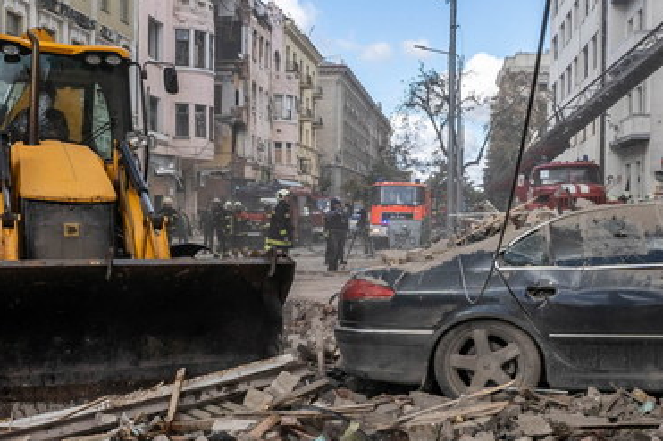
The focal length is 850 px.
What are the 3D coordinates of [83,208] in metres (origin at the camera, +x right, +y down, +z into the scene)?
(-1.92, -0.10, 6.78)

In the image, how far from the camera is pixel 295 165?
64.0m

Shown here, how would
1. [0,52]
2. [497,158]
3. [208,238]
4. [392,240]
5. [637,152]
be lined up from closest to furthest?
[0,52]
[208,238]
[392,240]
[637,152]
[497,158]

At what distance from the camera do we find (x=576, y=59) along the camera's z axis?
51.5 m

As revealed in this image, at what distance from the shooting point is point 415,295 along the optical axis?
6203 mm

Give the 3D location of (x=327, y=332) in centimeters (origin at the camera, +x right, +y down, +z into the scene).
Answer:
(-3, 118, 894)

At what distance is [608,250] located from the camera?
241 inches

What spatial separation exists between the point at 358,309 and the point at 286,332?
3.08 m

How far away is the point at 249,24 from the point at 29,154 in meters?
44.1

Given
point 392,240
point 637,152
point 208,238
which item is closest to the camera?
point 208,238

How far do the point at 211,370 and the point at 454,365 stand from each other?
6.08 ft

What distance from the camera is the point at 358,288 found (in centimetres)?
643

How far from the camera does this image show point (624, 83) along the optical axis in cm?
2542

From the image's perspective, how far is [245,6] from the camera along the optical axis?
48746 mm

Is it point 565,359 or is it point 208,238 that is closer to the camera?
point 565,359

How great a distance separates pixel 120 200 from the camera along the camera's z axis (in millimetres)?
7380

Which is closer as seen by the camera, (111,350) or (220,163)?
(111,350)

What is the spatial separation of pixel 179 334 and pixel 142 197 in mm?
1363

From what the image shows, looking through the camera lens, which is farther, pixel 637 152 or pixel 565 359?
pixel 637 152

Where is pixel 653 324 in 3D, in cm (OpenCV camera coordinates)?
(226, 73, 580)

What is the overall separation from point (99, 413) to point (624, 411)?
3.45 metres

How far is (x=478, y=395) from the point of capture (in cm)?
579

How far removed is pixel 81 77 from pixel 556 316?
195 inches
